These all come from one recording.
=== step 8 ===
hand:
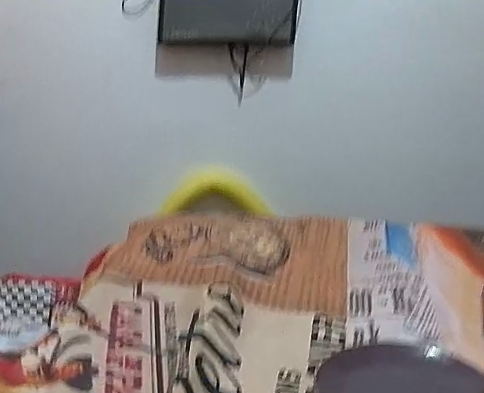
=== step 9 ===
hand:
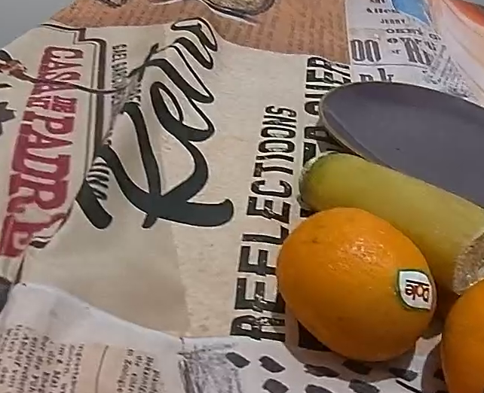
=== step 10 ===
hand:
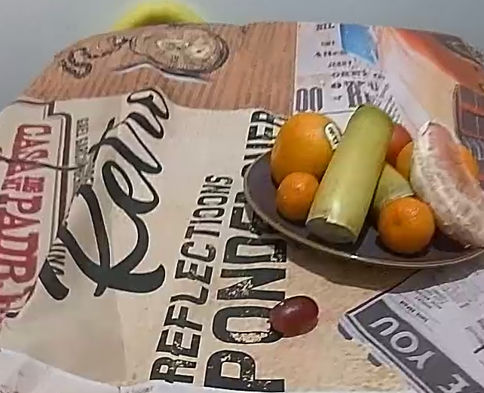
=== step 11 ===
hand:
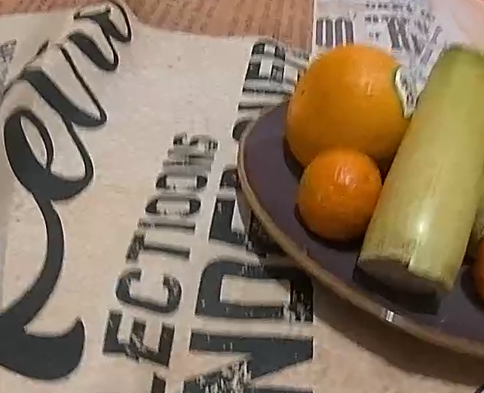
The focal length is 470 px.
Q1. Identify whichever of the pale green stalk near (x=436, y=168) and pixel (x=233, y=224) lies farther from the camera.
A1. pixel (x=233, y=224)

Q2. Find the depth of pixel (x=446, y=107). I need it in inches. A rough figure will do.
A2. 6in

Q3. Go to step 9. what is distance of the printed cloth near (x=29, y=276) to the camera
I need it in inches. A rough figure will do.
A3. 7in

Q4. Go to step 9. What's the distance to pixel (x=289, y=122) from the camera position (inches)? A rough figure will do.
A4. 13in

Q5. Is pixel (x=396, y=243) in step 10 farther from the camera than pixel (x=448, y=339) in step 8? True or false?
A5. false

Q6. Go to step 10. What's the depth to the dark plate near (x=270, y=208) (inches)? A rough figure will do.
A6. 13in

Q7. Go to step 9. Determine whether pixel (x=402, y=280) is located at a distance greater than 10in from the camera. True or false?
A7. false

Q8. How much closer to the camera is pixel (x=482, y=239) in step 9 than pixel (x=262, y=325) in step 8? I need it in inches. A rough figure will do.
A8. 14in

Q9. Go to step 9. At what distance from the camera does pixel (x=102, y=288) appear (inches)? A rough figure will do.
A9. 7in

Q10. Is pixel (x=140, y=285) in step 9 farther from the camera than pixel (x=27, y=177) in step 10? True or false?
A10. false

